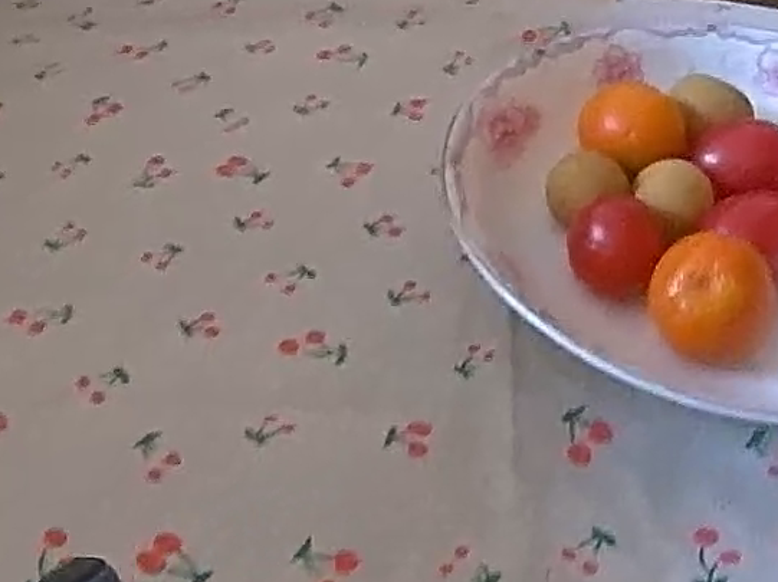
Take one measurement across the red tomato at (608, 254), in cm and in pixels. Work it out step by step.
Real span ≈ 2.8 cm
Edges: (592, 289), (635, 198)
Apparent span = √((635 - 592)² + (289 - 198)²) = 101 px
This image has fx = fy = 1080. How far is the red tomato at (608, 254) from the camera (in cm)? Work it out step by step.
Depth = focal length · real span / apparent span = 1080 · 2.8 / 101 = 29.9 cm
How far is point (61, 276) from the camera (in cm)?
30.8
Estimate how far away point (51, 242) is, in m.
0.319
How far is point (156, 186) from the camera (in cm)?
34.3
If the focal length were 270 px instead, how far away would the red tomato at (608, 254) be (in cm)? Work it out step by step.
Depth = focal length · real span / apparent span = 270 · 2.8 / 101 = 7.5 cm
